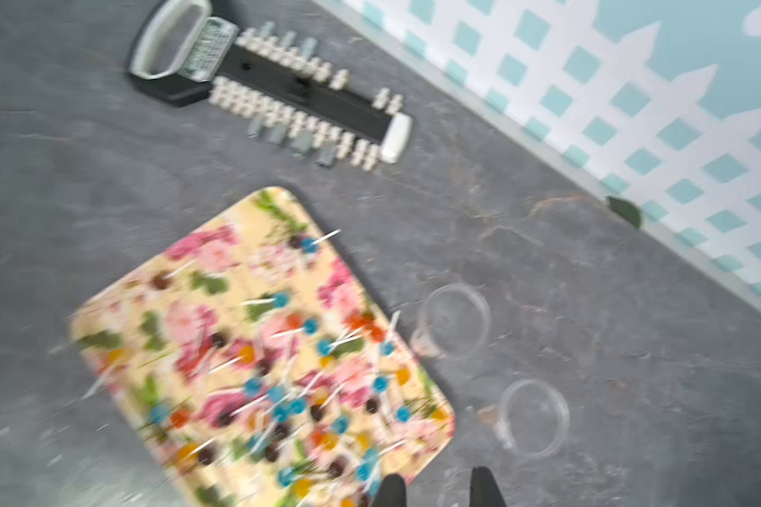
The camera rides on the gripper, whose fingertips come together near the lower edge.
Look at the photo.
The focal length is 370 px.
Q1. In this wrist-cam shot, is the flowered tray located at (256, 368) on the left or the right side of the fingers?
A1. Left.

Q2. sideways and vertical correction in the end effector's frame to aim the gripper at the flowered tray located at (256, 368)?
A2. 167 millimeters left, 124 millimeters down.

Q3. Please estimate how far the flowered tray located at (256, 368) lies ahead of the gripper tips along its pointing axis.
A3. Approx. 214 millimeters.

